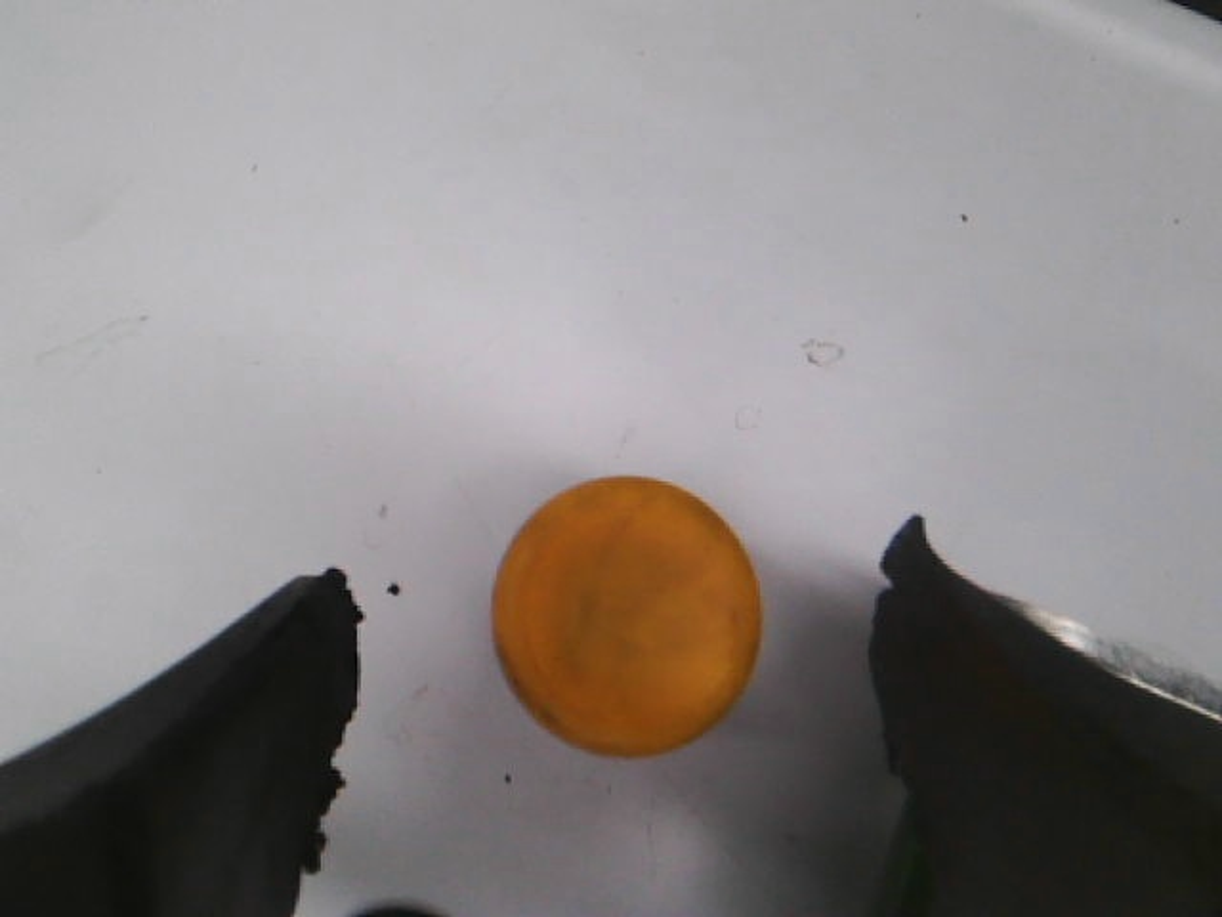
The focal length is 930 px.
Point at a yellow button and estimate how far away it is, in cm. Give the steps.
Position in the image: (625, 597)
Edge pixels: (627, 478), (627, 755)
Apparent size = 755 - 478 = 277 px
Actual size ~ 3.8 cm
Distance = focal length * actual size / apparent size = 930 * 3.8 / 277 = 12.8 cm
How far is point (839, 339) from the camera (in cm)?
21.7
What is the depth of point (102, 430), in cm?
20.5
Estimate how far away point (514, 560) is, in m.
0.134
